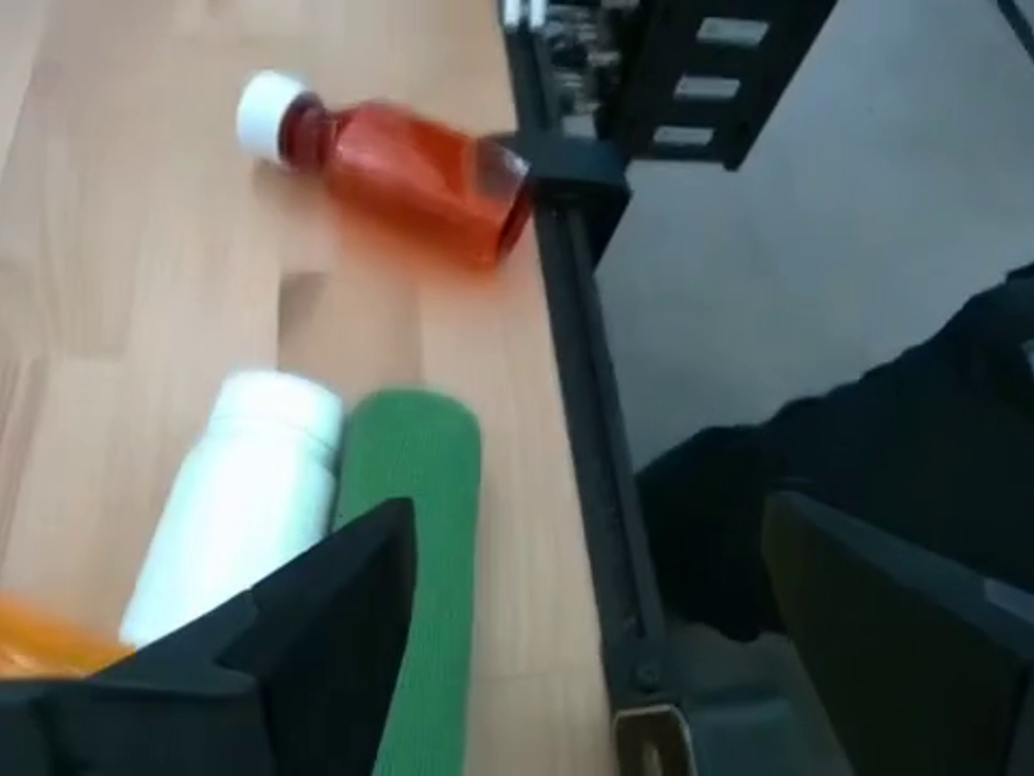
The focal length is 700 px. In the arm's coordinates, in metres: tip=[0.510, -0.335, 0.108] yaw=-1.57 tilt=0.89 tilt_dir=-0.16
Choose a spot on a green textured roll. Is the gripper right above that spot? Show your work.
Green textured roll: pixel (412, 438)
Where the gripper would land: (488, 638)
Offset right in the image ~ -0.026 m
Offset up in the image ~ 0.044 m
Image right, in the arm's axes = (cos(yaw), sin(yaw)) = (cos(-1.57), sin(-1.57)) = (0.001, -1.000)
Image up, in the arm's axes = (-sin(yaw), cos(yaw)) = (1.000, 0.001)
Move = offset right * image right + offset up * image up = -0.026 * (0.001, -1.000) + 0.044 * (1.000, 0.001) = (0.044, 0.026) m
Target = tip + move = (0.510, -0.335) + (0.044, 0.026) = (0.554, -0.309) m
Distance to move = sqrt(0.044**2 + 0.026**2) = 0.051 m
Lined up (within 0.02 m)? 0.051 >= 0.02, so no
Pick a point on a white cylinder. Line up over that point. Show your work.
White cylinder: pixel (244, 518)
Where the gripper would land: (488, 638)
Offset right in the image ~ -0.064 m
Offset up in the image ~ 0.020 m
Image right, in the arm's axes = (cos(yaw), sin(yaw)) = (cos(-1.57), sin(-1.57)) = (0.001, -1.000)
Image up, in the arm's axes = (-sin(yaw), cos(yaw)) = (1.000, 0.001)
Move = offset right * image right + offset up * image up = -0.064 * (0.001, -1.000) + 0.020 * (1.000, 0.001) = (0.020, 0.064) m
Target = tip + move = (0.510, -0.335) + (0.020, 0.064) = (0.530, -0.271) m
Distance to move = sqrt(0.020**2 + 0.064**2) = 0.067 m
Already lined up (within 0.02 m)? 0.067 >= 0.02, so no
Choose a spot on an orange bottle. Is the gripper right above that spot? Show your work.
Orange bottle: pixel (431, 175)
Where the gripper would land: (488, 638)
Offset right in the image ~ -0.028 m
Offset up in the image ~ 0.146 m
Image right, in the arm's axes = (cos(yaw), sin(yaw)) = (cos(-1.57), sin(-1.57)) = (0.001, -1.000)
Image up, in the arm's axes = (-sin(yaw), cos(yaw)) = (1.000, 0.001)
Move = offset right * image right + offset up * image up = -0.028 * (0.001, -1.000) + 0.146 * (1.000, 0.001) = (0.146, 0.028) m
Target = tip + move = (0.510, -0.335) + (0.146, 0.028) = (0.656, -0.307) m
Distance to move = sqrt(0.146**2 + 0.028**2) = 0.149 m
Lined up (within 0.02 m)? 0.149 >= 0.02, so no
